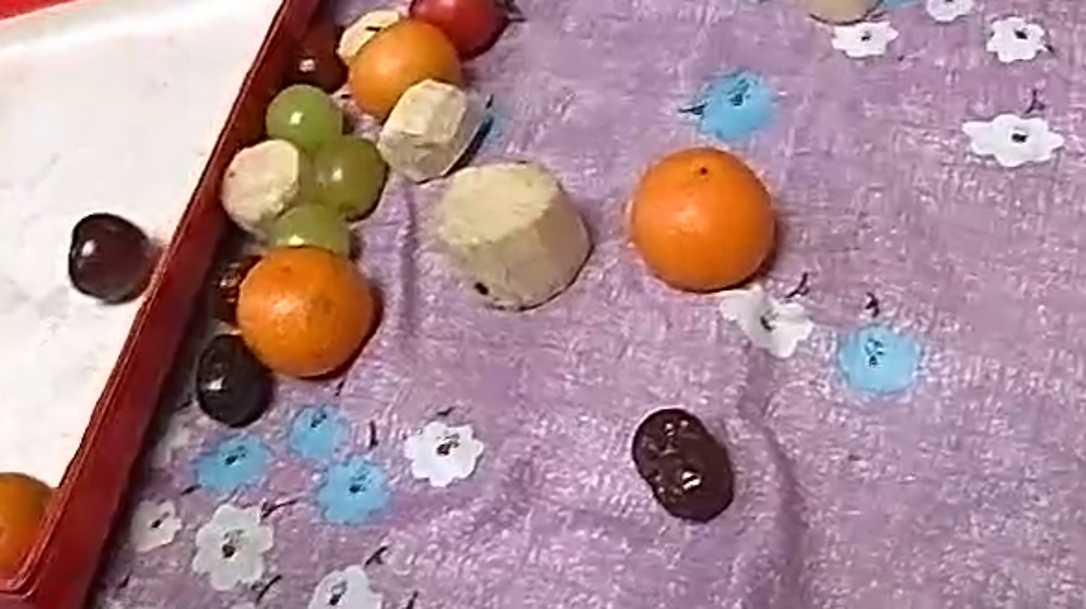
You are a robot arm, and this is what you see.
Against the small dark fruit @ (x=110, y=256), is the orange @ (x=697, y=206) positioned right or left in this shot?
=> right
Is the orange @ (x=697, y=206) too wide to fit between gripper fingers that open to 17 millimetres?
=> yes
